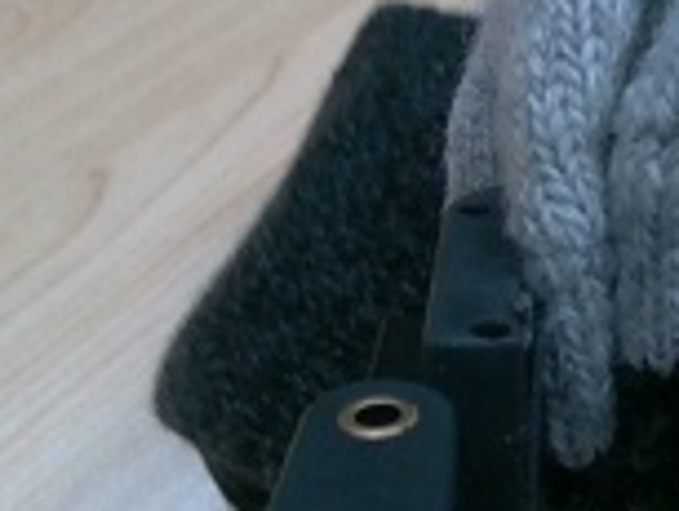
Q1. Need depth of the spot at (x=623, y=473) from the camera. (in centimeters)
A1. about 9.2 centimeters

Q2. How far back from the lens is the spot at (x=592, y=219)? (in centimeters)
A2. about 8.6 centimeters

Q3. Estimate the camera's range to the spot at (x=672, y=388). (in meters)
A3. about 0.088 meters

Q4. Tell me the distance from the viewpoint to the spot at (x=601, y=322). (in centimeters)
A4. about 8.7 centimeters

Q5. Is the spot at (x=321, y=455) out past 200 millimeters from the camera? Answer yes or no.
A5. no

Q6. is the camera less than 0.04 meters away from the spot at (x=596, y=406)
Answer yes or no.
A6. no

